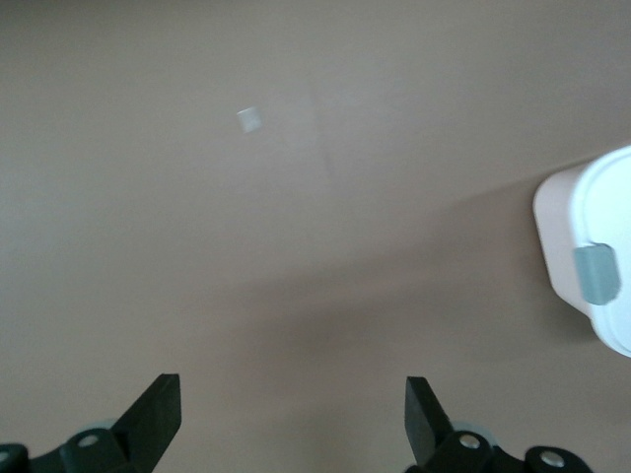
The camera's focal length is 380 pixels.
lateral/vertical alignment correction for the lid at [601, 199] 0.315 meters to the right, 0.085 meters up.
